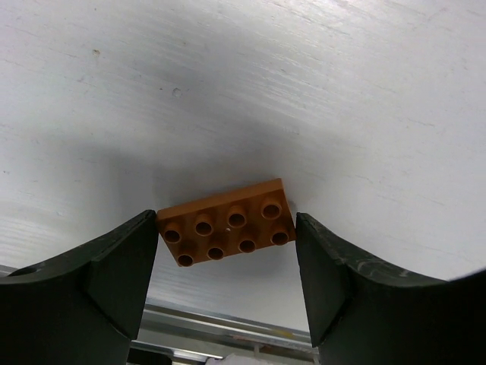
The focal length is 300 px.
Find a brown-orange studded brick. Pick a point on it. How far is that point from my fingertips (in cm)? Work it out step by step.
Where the fingertips would meet: pixel (226, 219), depth ≈ 14.9 cm
Brown-orange studded brick: pixel (247, 220), depth ≈ 13.7 cm
Forward = object depth - fingertip depth = 13.7 - 14.9 = -1.2 cm
Right of the fingertips ≈ 1.0 cm
Down from the fingertips ≈ -0.1 cm
Total distance = √(forward² + right² + down²) = √((-1.2)² + 1.0² + (-0.1)²) = 1.6 cm
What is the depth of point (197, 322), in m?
0.210
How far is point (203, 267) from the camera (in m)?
0.176
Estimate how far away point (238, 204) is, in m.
0.138
